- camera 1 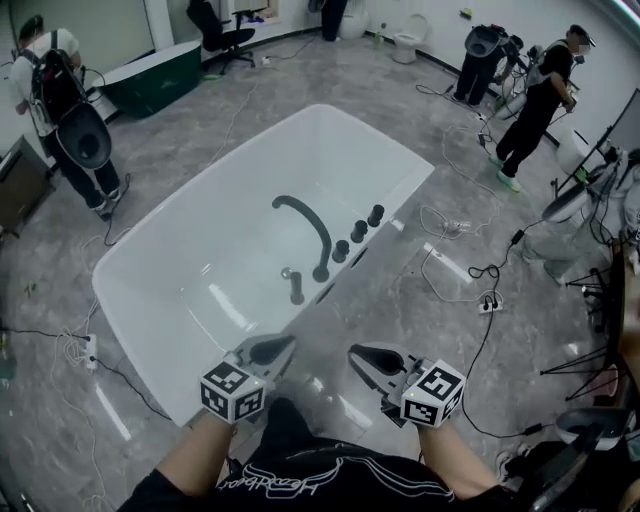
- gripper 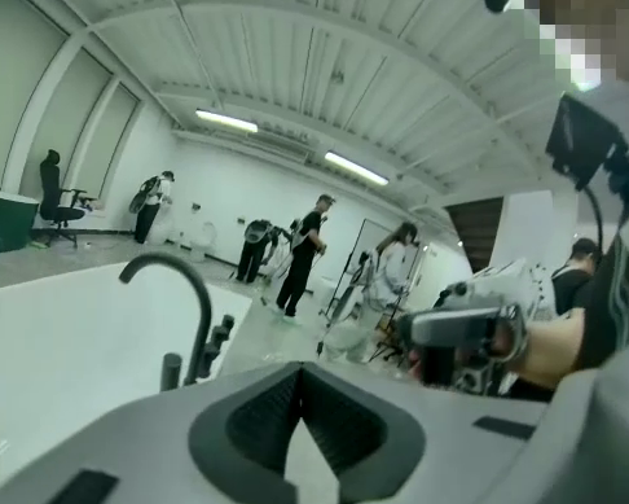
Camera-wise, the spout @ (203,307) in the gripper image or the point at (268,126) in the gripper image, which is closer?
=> spout @ (203,307) in the gripper image
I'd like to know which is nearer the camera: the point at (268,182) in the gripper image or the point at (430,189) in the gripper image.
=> point at (430,189) in the gripper image
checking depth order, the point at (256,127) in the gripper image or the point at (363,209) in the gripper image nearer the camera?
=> point at (256,127) in the gripper image
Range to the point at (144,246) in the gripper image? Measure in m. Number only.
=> 3.00
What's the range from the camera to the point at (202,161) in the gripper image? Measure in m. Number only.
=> 3.85
